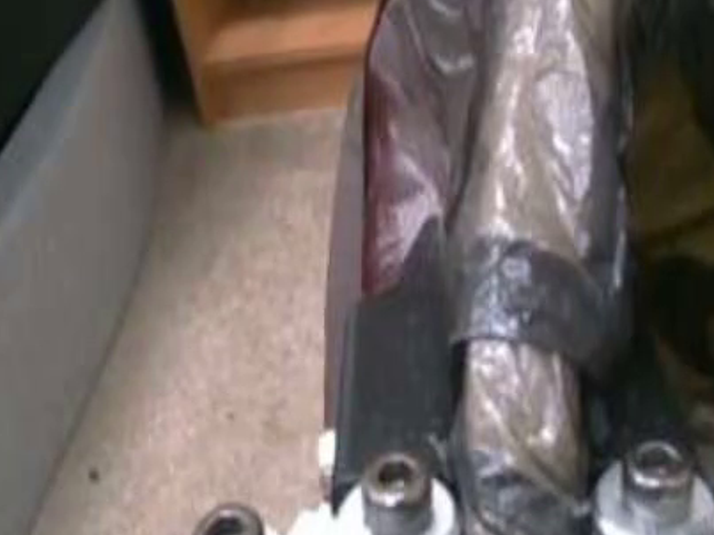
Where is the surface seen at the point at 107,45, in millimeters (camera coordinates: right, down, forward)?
(-250, -169, 880)

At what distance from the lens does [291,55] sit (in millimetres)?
1134

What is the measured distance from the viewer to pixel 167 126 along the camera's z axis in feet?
3.649

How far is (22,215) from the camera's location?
0.719m

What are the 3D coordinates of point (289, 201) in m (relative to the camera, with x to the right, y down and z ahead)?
(-0.075, -0.058, 0.999)

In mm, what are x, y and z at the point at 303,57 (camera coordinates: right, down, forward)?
(-68, -208, 1136)

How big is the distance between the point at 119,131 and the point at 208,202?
151 millimetres

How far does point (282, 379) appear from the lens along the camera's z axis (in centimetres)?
81.7

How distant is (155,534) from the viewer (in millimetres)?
727

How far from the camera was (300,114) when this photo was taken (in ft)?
3.667

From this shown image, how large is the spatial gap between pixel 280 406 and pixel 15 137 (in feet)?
0.943

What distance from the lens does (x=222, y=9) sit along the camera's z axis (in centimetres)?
119.3

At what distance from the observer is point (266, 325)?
0.869 m

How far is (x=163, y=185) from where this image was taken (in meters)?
1.058
